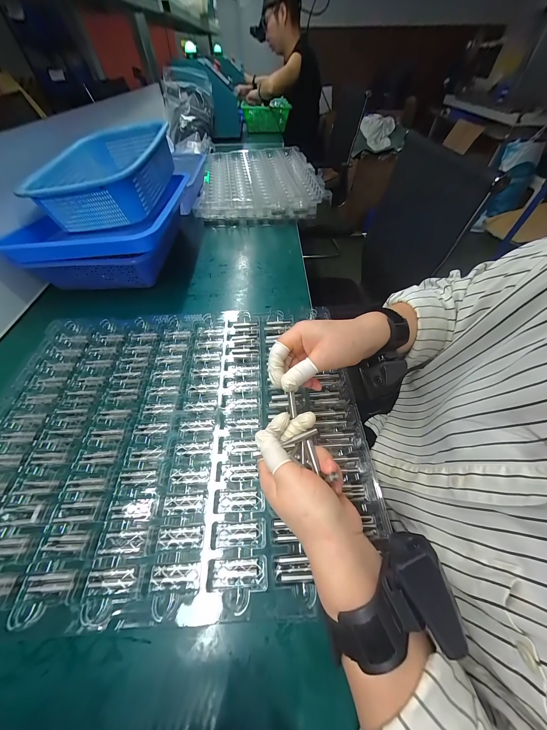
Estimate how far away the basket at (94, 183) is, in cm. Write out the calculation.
Edge pixels: (16, 195), (173, 164)
Real size ≈ 35.3 cm
Size in pixels = √((173 − 16)² + (195 − 164)²) = 160 px
Focal length ≈ 240 px
Depth = focal length × real size ÷ size in pixels = 240 × 35.3 ÷ 160 = 53.0 cm
